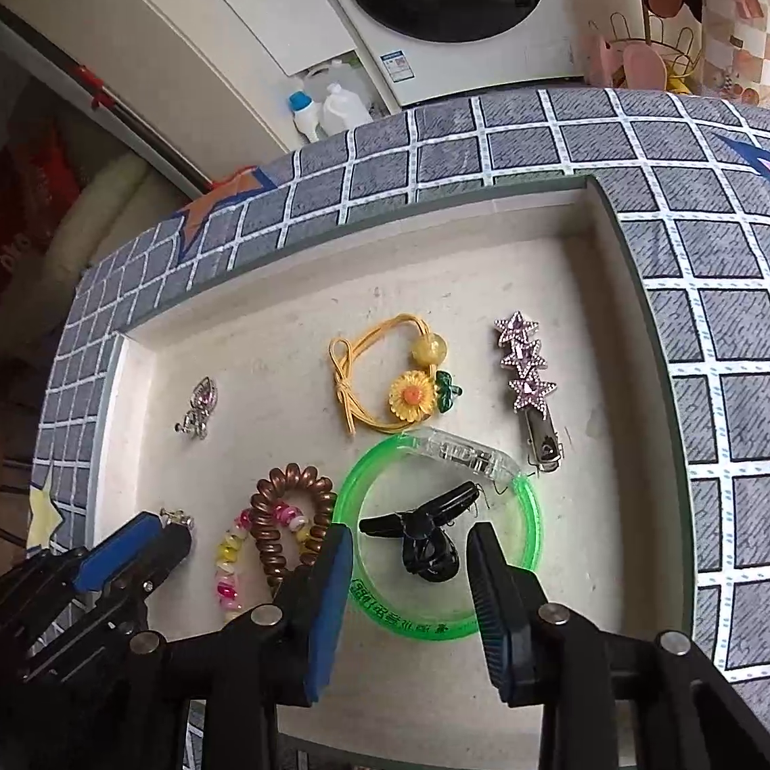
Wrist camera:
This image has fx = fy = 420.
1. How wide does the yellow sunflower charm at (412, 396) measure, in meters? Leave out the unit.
0.019
